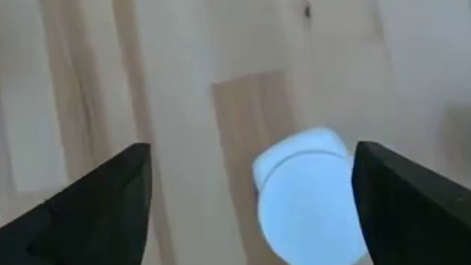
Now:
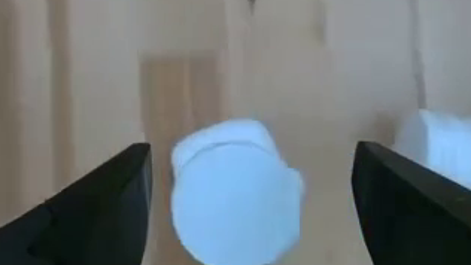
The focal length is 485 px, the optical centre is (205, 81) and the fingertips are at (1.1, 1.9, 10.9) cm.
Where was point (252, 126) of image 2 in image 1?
[324, 134]
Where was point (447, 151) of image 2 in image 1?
out of view
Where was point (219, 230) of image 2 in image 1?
[303, 235]
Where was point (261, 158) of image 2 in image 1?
[335, 164]
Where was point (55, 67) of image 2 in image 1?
[136, 106]
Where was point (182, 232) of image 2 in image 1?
[271, 240]
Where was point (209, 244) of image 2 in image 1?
[296, 249]
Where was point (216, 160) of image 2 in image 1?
[293, 169]
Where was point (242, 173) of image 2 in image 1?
[318, 180]
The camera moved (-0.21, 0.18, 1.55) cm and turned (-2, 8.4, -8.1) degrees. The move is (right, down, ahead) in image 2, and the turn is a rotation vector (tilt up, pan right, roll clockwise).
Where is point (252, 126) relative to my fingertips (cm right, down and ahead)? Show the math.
In image 1: (324, 134)
Lens distortion: small
With the camera's turn undone = (324, 134) rotated by (2, -8.4, 8.1) degrees = (243, 127)
Shift in x = 243 − 252 = -9 px, too small to triangulate
Depth ≈ 17.2 cm
Right of the camera = (x − centre x) × depth / focal length = (252 − 205) × 17.2 / 485 = 1.7 cm
Down from the camera = (y − centre y) × depth / focal length = (126 − 81) × 17.2 / 485 = 1.6 cm
From the fingertips = (right, down, depth) − fingertips = (1.7, 1.6, 17.2) − (1.1, 1.9, 10.9) = (0.6, -0.3, 6.3) cm
Between the fingers? no
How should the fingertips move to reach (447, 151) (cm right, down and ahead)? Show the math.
In image 1: out of view, so can't triangulate
Depth ≈ 18.3 cm
Right of the camera = (x − centre x) × depth / focal length = (447 − 205) × 18.3 / 485 = 9.1 cm
Down from the camera = (y − centre y) × depth / focal length = (151 − 81) × 18.3 / 485 = 2.6 cm
From the fingertips = (right, down, depth) − fingertips = (9.1, 2.6, 18.3) − (1.1, 1.9, 10.9) = (8.0, 0.7, 7.4) cm
Between the fingers? no
